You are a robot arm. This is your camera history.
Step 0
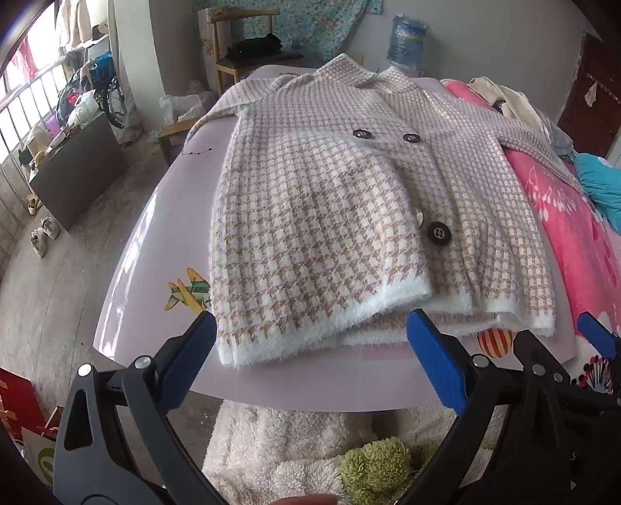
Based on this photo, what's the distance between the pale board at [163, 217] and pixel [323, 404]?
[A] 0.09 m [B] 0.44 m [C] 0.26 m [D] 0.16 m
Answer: C
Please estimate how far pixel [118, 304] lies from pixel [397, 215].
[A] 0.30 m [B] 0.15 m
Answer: A
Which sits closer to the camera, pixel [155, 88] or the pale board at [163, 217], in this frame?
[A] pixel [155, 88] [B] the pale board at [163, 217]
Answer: B
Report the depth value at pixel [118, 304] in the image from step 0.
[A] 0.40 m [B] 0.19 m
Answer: B
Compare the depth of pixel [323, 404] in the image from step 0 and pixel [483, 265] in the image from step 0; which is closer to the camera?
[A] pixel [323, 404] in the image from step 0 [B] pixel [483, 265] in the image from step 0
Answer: A
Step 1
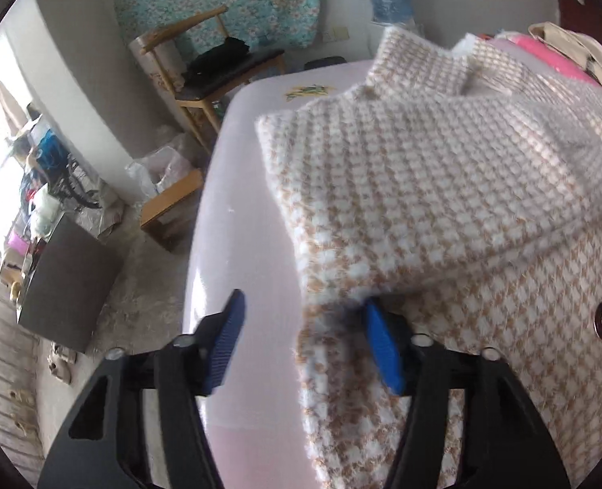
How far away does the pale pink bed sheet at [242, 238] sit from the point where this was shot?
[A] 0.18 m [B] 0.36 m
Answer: A
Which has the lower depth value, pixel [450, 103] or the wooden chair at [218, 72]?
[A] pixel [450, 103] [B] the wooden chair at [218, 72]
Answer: A
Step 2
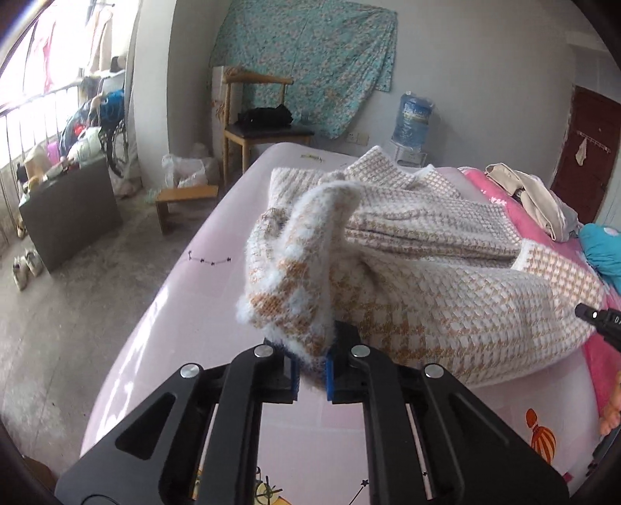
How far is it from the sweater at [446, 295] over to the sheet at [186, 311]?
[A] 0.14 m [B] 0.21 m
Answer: B
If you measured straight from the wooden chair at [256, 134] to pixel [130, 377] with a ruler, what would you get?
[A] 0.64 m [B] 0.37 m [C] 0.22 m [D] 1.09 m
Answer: D
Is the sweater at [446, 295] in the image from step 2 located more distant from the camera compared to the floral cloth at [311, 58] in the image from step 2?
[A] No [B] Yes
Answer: A
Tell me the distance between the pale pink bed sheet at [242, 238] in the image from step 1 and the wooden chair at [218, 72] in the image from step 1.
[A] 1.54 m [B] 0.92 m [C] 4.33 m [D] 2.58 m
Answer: B
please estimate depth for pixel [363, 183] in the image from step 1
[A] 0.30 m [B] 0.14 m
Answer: B
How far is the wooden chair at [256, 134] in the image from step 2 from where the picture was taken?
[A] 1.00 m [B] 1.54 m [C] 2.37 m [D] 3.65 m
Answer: A
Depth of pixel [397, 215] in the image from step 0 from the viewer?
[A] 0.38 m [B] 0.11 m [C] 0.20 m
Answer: C
